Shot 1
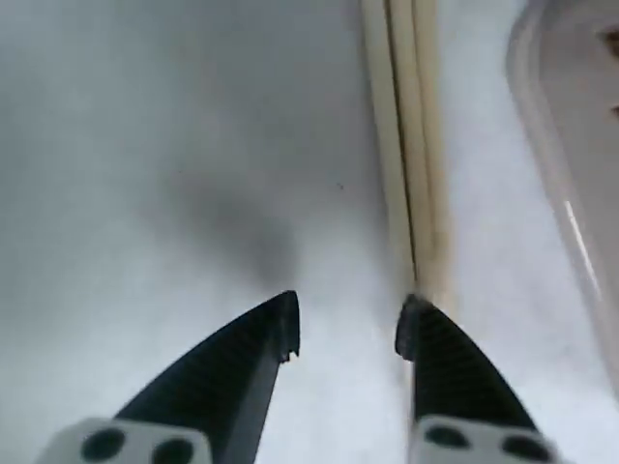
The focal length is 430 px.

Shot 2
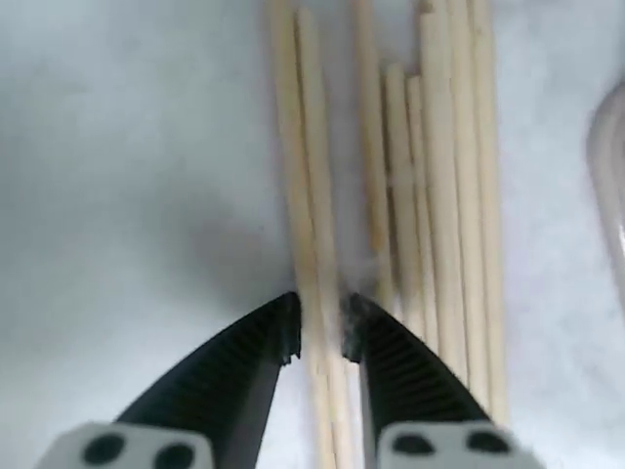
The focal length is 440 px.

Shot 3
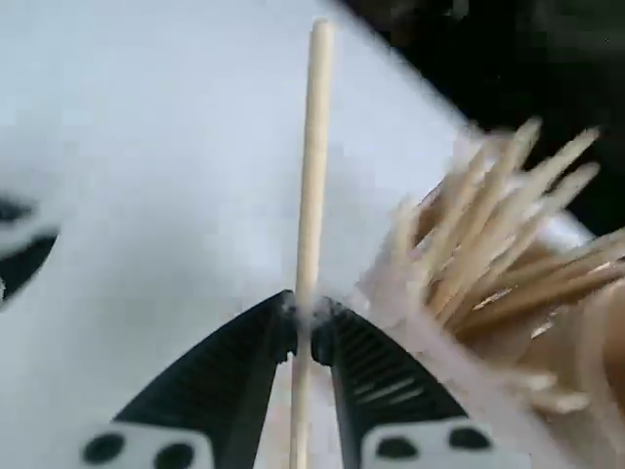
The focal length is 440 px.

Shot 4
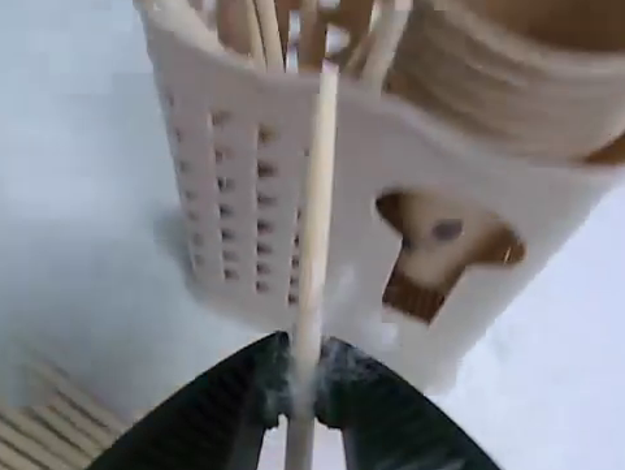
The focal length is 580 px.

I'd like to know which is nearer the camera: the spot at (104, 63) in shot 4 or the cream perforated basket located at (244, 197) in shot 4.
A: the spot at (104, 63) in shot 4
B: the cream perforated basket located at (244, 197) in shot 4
B
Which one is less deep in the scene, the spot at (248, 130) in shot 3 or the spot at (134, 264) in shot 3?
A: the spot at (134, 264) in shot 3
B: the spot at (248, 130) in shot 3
A
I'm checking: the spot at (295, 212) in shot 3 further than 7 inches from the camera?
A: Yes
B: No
A
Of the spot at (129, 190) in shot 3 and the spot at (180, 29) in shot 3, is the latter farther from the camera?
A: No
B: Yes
B
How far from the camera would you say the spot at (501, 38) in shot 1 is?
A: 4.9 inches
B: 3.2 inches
A
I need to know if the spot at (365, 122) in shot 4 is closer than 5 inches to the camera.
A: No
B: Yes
A
